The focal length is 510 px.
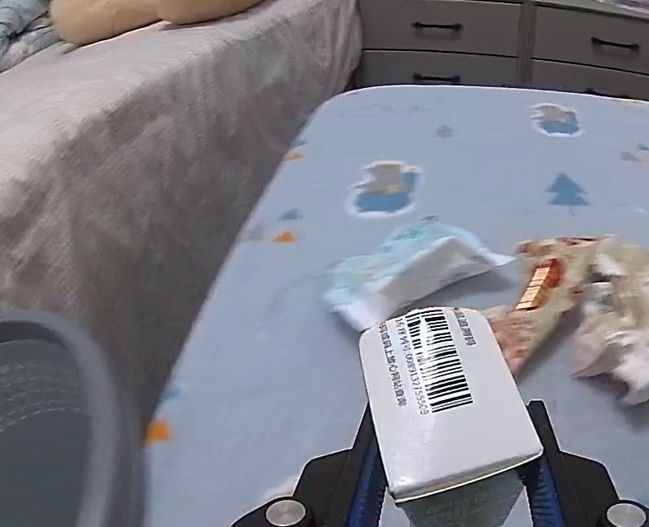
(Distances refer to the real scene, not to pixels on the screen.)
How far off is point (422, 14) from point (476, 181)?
1023 millimetres

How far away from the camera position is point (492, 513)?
107 millimetres

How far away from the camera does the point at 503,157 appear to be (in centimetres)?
43.1

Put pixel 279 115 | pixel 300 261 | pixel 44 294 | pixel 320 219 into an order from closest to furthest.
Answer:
pixel 300 261 → pixel 320 219 → pixel 44 294 → pixel 279 115

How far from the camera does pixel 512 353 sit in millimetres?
239

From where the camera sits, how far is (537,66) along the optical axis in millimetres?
1199

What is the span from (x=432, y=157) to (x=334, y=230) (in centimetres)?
13.4

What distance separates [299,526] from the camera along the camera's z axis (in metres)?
0.07

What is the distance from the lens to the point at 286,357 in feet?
0.93

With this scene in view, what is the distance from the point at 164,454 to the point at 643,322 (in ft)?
0.83

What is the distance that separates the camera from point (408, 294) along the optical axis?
281 mm

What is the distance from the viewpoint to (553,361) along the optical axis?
0.819 feet

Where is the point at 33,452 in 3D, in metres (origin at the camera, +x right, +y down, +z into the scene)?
(-0.258, 0.147, 0.359)

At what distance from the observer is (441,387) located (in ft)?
0.31

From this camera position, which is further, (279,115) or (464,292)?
(279,115)

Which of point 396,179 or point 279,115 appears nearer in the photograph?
point 396,179

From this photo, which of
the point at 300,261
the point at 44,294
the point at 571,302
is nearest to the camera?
the point at 571,302

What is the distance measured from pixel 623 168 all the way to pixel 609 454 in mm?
304

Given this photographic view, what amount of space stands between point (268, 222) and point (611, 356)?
0.871 feet

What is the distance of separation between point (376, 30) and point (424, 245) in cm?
118.5

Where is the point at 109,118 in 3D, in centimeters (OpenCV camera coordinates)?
(-28.1, -18.2, 59.0)

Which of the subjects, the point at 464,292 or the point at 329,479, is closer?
the point at 329,479

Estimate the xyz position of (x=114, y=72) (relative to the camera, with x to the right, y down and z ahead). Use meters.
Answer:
(-0.322, -0.275, 0.664)
